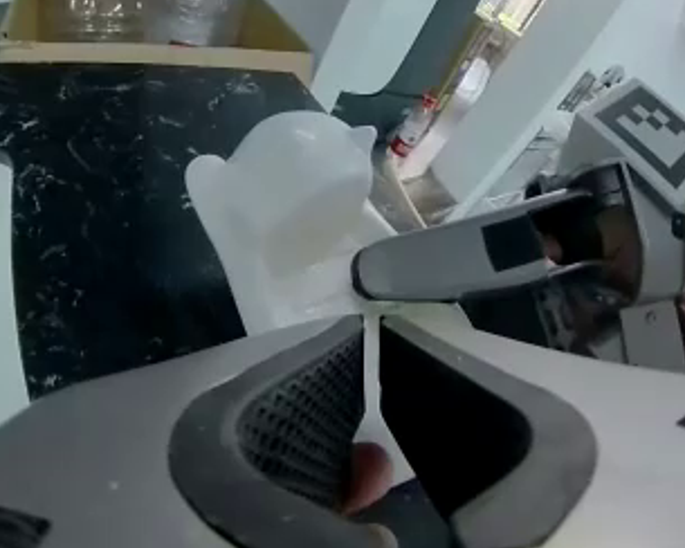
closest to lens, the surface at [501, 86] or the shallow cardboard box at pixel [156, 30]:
shallow cardboard box at pixel [156, 30]
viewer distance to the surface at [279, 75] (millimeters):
346
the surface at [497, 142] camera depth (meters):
1.21
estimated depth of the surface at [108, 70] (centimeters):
23
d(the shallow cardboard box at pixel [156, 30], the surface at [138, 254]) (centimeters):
77
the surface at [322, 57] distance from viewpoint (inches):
24
